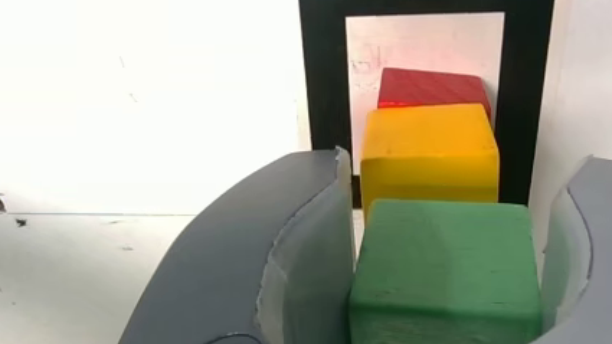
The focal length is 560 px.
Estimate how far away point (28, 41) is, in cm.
23.7
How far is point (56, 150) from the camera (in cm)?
26.3
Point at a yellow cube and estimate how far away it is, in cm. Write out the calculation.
Pixel: (431, 151)
Opposite edges: (360, 165), (495, 147)
Size in the image = √((495 − 360)² + (165 − 147)²) = 136 px
Physical size ≈ 4.0 cm
Distance from the camera = focal length × physical size / size in the image = 560 × 4.0 / 136 = 16.5 cm
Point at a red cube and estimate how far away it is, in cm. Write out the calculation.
Pixel: (405, 87)
Opposite edges: (381, 86), (485, 97)
Size in the image = √((485 − 381)² + (97 − 86)²) = 105 px
Physical size ≈ 4.0 cm
Distance from the camera = focal length × physical size / size in the image = 560 × 4.0 / 105 = 21.3 cm
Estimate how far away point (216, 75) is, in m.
0.237
